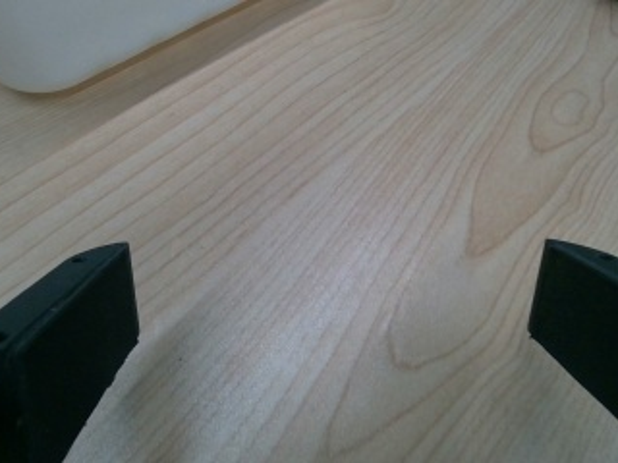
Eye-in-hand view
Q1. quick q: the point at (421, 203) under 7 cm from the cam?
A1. no

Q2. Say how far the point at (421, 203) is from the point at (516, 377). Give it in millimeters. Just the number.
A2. 58

